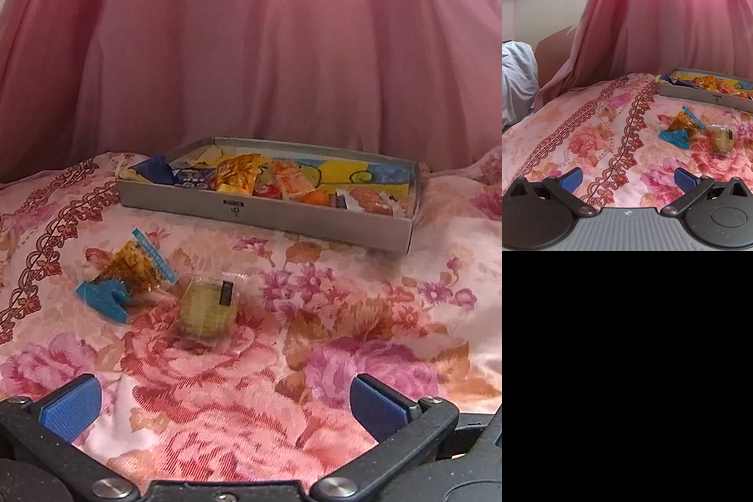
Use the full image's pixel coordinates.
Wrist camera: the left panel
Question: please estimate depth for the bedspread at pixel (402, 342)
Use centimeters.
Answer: 31.2

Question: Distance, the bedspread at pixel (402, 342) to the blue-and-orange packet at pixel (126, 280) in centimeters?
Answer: 26.2

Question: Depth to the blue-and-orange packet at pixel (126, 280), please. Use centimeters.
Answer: 36.4

